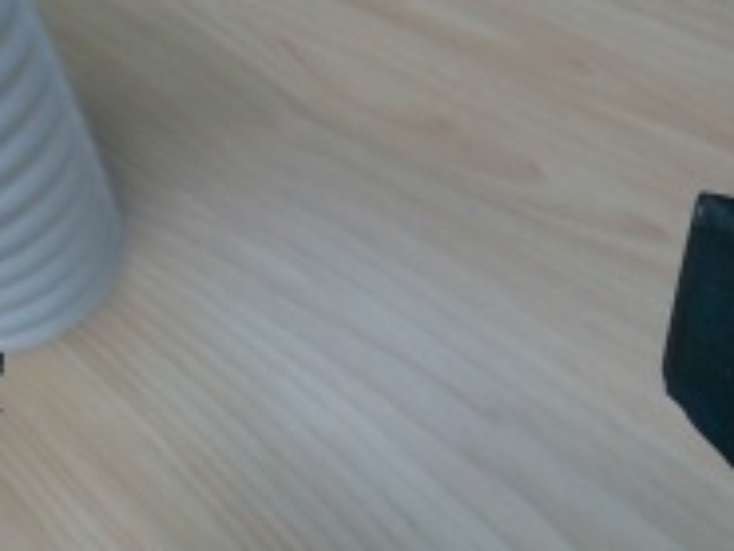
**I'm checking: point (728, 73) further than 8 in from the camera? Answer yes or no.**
yes

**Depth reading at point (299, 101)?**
From the lens, point (299, 101) is about 15 in away.

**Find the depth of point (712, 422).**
Looking through the camera, point (712, 422) is about 4 in away.

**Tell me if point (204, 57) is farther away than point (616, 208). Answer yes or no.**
yes

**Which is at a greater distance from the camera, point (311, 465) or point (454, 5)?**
Ranking point (311, 465) and point (454, 5) by depth, the farther comes out as point (454, 5).

